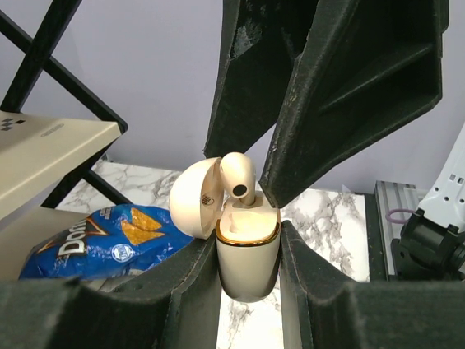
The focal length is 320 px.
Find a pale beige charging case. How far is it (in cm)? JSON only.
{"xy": [248, 229], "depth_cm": 11.1}
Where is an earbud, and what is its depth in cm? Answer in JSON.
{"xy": [236, 167], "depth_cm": 12.4}
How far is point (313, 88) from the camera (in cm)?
10.4
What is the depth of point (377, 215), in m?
0.70
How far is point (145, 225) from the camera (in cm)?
56.3
